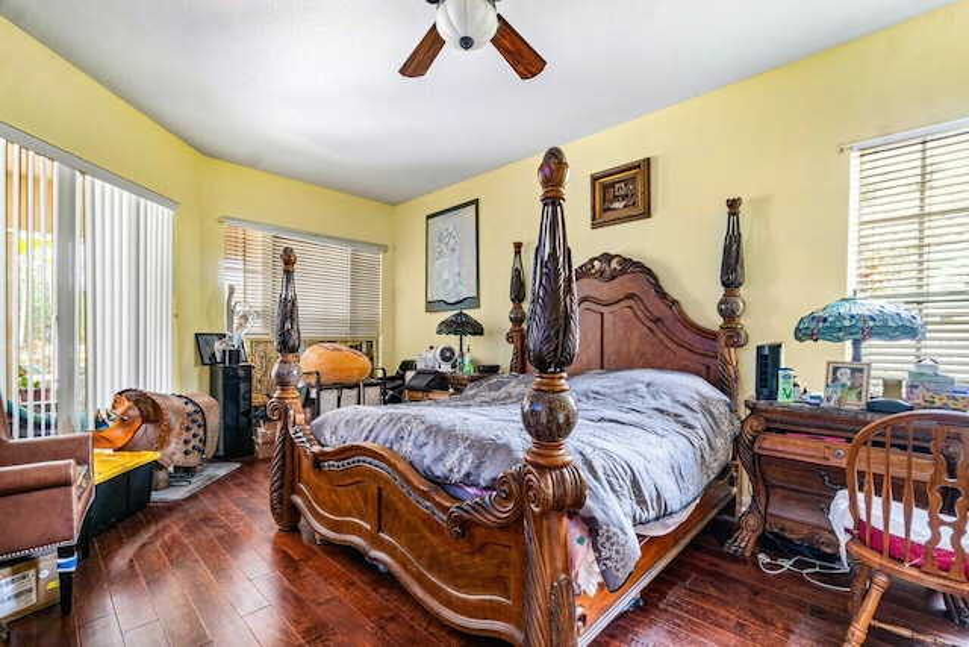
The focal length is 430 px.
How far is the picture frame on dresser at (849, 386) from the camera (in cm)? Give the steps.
Edge pixels: (849, 361), (849, 406)
Actual size ≈ 22.3 cm
Size in the image = 406 − 361 = 45 px
Depth = focal length × actual size / size in the image = 430 × 22.3 / 45 = 213.1 cm
